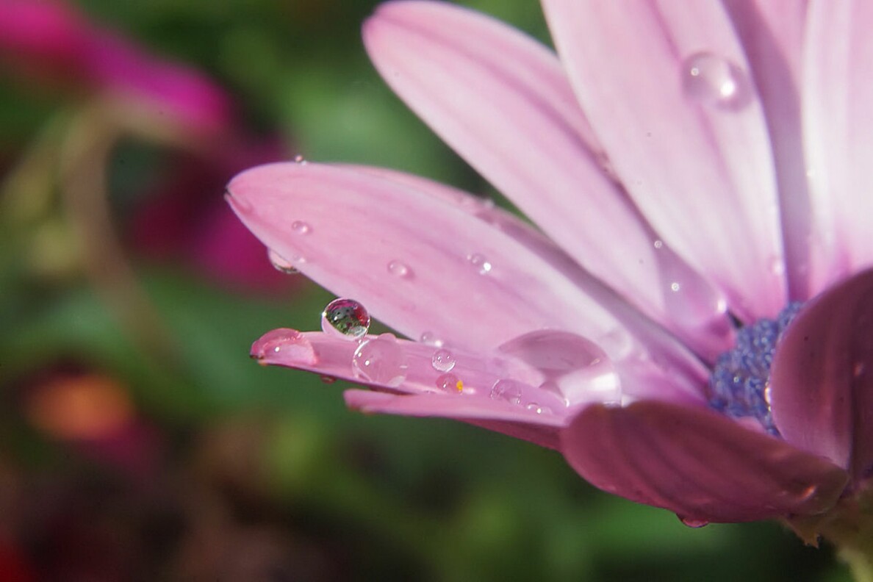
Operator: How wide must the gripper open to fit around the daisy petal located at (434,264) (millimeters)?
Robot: 7 millimetres
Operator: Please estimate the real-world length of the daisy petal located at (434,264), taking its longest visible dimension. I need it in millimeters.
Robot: 26 millimetres
